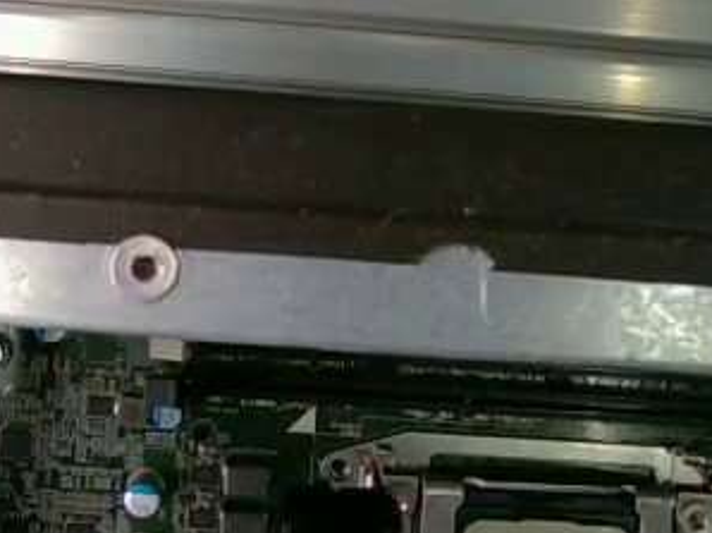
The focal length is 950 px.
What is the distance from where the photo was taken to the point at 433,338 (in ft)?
0.235

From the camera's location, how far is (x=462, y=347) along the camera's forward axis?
2.83 inches

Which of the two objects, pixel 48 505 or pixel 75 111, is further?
pixel 48 505

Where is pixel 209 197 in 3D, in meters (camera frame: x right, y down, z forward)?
(-0.011, -0.005, 0.068)

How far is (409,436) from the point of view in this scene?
0.226 m

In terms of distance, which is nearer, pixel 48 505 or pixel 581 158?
pixel 581 158

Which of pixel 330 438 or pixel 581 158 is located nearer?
pixel 581 158

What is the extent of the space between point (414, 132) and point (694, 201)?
0.021 m

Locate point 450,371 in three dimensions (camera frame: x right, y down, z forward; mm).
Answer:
(21, 24, 224)

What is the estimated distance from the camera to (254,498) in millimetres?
221

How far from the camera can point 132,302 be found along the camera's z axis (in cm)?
6.9

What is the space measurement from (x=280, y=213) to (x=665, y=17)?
0.675 feet

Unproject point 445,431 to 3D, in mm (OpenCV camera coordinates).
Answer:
(20, 38, 226)

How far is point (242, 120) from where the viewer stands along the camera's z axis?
68 mm

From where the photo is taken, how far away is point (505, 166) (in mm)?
70

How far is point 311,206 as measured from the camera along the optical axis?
6.9 centimetres

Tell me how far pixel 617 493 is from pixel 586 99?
0.097 meters

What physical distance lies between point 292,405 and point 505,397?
49mm

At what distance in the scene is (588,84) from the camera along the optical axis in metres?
0.247

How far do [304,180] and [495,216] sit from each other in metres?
0.014
